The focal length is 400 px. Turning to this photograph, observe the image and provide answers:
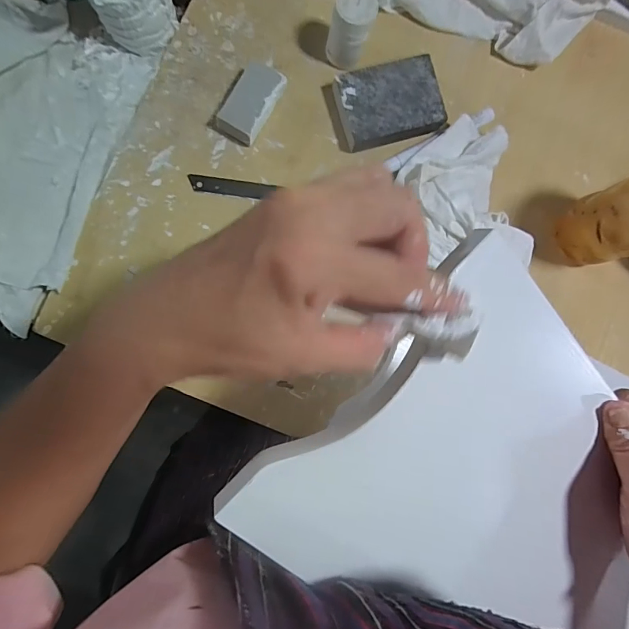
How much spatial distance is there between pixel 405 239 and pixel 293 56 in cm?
32.9

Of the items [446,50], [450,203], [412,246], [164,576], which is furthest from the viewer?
[446,50]

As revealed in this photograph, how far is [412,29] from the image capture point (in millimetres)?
413

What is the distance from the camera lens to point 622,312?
0.434 meters

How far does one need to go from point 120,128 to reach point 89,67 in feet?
0.234

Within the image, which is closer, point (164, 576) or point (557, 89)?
point (164, 576)

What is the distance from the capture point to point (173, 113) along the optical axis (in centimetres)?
38.3

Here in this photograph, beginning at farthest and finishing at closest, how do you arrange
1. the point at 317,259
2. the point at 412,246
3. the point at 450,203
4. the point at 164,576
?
1. the point at 450,203
2. the point at 164,576
3. the point at 412,246
4. the point at 317,259

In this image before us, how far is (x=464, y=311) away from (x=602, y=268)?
341 millimetres

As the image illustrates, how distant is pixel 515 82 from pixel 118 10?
0.389 m

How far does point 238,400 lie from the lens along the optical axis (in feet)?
1.255

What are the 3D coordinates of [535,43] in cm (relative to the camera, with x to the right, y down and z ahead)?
(22.5, -27.6, 40.7)

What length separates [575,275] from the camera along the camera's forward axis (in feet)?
1.412

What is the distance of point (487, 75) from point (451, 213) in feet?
0.586

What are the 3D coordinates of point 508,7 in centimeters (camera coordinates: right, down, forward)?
(19.4, -30.8, 40.2)

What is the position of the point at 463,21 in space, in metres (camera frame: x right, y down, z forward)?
(0.155, -0.305, 0.416)

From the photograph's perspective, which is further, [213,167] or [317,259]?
[213,167]

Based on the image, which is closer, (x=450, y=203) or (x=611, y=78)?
(x=450, y=203)

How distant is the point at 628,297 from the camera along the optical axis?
433 millimetres

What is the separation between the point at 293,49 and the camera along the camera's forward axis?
39.8cm

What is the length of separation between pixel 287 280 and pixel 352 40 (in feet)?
1.108

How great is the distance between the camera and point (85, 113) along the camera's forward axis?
383 millimetres

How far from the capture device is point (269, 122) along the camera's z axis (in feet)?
1.292
